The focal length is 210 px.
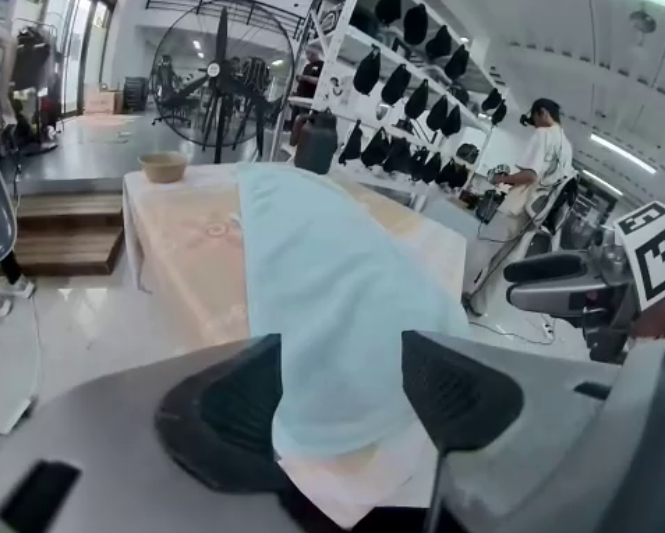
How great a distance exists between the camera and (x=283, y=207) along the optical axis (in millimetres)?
420

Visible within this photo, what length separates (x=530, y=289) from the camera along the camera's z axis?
0.161m

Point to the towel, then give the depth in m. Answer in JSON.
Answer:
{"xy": [326, 296], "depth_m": 0.262}

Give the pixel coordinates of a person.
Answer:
(543, 155)

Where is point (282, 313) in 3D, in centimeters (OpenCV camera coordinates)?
(-5.4, 5.1, 22.8)

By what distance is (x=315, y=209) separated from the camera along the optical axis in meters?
0.445

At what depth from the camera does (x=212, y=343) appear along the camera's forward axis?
0.186m

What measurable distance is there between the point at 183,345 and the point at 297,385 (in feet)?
0.364

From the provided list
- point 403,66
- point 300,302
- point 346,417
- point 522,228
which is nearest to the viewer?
point 346,417

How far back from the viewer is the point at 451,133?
1.334 meters

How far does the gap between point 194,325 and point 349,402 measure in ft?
0.533

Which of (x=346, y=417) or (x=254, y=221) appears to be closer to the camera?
(x=346, y=417)

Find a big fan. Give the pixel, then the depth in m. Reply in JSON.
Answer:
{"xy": [222, 87], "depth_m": 0.774}

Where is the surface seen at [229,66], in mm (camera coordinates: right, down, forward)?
(-542, -977, 711)

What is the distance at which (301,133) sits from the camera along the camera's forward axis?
61.7 cm

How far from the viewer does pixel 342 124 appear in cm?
105.1

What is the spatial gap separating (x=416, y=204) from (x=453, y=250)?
2496mm

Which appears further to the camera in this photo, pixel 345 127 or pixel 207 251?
pixel 345 127

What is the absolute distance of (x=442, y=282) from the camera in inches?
14.63

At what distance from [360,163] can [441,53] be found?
3.121 ft
